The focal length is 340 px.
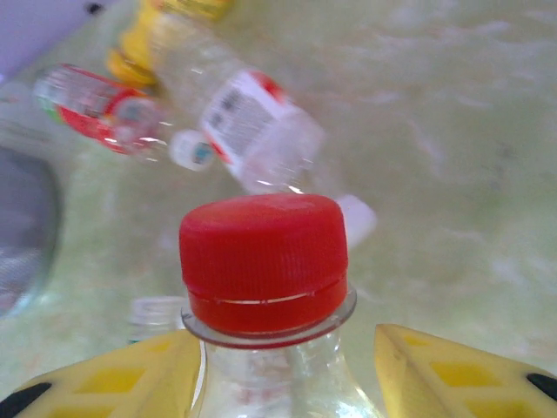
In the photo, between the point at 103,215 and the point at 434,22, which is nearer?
the point at 434,22

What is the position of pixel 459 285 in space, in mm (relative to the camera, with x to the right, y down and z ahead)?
(101, 43, 191)

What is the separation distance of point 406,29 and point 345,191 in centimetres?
11.6

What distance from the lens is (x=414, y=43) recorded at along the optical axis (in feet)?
0.727

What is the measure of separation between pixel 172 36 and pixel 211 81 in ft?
0.210

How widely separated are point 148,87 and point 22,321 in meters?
0.328

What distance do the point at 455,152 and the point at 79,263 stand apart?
38.0 cm

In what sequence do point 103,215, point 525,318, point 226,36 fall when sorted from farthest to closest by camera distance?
point 103,215, point 226,36, point 525,318

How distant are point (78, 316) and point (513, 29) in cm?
44.5

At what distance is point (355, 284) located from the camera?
0.721 feet

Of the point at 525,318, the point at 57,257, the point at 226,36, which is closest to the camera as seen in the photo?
the point at 525,318

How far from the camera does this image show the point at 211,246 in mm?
69

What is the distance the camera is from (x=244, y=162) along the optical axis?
20.2cm

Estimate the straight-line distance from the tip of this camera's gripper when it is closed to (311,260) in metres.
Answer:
0.035

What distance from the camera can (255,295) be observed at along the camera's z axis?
0.068 meters

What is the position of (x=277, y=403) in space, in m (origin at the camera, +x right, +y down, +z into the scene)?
(-0.001, 0.044, 0.077)

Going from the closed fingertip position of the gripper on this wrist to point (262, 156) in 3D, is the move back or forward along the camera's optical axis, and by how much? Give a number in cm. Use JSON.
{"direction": "forward", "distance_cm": 10.6}

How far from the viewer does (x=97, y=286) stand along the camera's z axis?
350mm

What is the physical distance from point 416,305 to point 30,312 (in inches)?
17.34

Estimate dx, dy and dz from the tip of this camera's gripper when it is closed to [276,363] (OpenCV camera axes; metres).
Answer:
(-0.003, -0.003, -0.020)

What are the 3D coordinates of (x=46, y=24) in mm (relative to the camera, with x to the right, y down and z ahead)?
(-318, -250, 455)

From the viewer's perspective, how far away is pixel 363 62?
238 millimetres

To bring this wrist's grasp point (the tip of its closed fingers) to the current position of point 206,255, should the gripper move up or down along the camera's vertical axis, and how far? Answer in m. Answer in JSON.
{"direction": "up", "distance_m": 0.027}

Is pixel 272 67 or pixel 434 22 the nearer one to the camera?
pixel 434 22

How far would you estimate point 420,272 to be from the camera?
202 millimetres

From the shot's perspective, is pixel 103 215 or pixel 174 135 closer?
pixel 174 135

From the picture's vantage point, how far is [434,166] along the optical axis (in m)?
0.206
